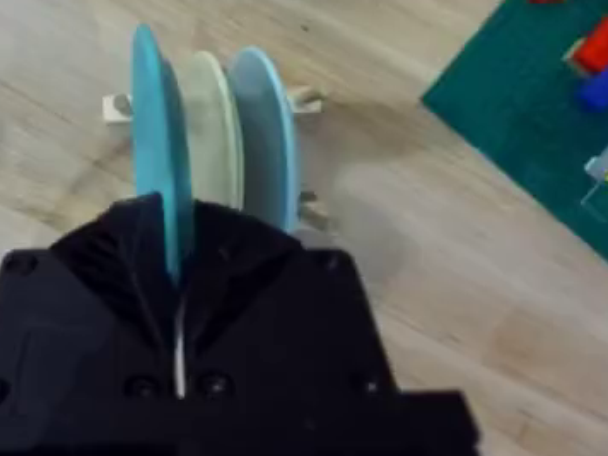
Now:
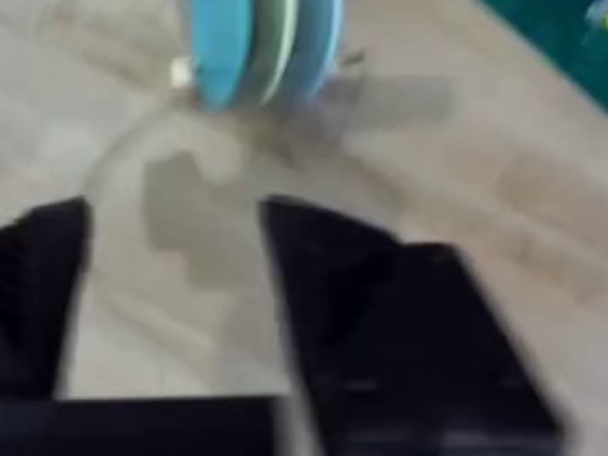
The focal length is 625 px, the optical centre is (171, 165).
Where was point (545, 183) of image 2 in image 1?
[545, 343]
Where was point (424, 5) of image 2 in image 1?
[399, 144]
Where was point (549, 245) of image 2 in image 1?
[552, 414]
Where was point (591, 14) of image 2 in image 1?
[591, 171]
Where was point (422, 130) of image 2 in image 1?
[403, 285]
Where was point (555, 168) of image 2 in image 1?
[555, 326]
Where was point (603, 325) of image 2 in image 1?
out of view
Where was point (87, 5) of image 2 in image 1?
[17, 147]
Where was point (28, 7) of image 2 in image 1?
out of view
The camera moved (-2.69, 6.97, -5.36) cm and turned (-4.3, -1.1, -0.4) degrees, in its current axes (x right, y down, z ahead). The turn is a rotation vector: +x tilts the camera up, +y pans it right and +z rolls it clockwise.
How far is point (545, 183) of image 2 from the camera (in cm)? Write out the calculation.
In image 1: (545, 343)
Lens distortion: small
Corrected for the turn = (545, 343) rotated by (4.3, 1.1, 0.4) degrees = (553, 298)
Parallax in y = 298 − 183 = 115 px
Pixels from centre = 298 − 165 = 133 px
Depth = (focal length × move down − pixels from centre × move ahead) / parallax = (625 × 6.97 − 133 × (-5.36)) / 115 = (4356.25 − (-712.88)) / 115 = 5069.13 / 115 = 44.1 cm
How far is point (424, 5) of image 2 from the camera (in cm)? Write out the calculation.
In image 1: (399, 144)
Lens distortion: small
Corrected for the turn = (399, 144) rotated by (4.3, 1.1, 0.4) degrees = (414, 98)
Parallax in y = 98 − 5 = 93 px
Pixels from centre = 98 − 165 = -67 px
Depth = (focal length × move down − pixels from centre × move ahead) / parallax = (625 × 6.97 − (-67) × (-5.36)) / 93 = (4356.25 − 359.12) / 93 = 3997.13 / 93 = 43.0 cm
